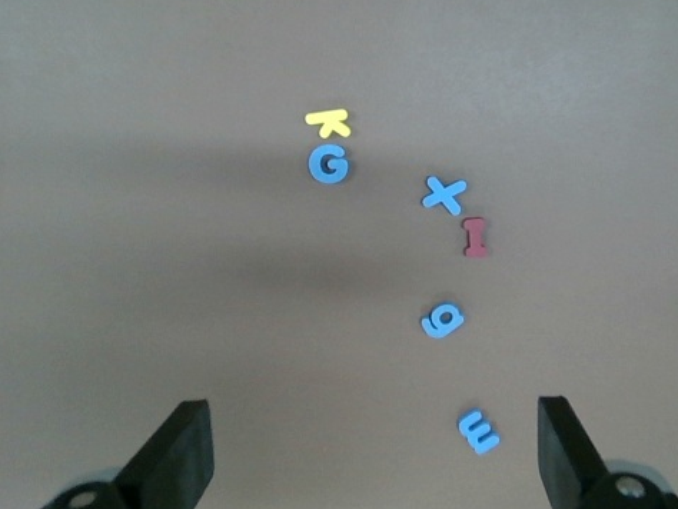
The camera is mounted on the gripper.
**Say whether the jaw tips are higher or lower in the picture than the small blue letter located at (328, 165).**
Lower.

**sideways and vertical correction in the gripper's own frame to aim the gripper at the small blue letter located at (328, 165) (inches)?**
Left by 2.2 inches, up by 2.3 inches.

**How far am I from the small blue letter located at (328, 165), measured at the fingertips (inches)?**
12.3 inches.

